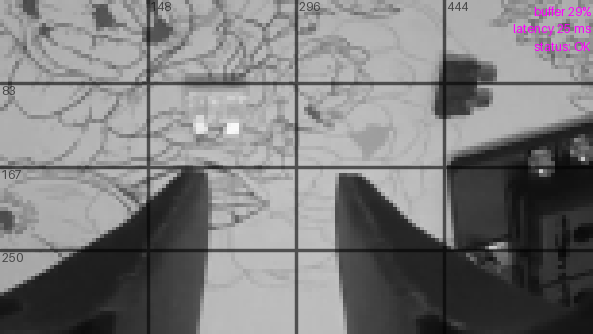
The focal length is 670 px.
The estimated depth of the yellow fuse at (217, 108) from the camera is 204 millimeters.
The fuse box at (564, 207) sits 220 millimeters from the camera.
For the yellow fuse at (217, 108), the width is 19 millimeters.
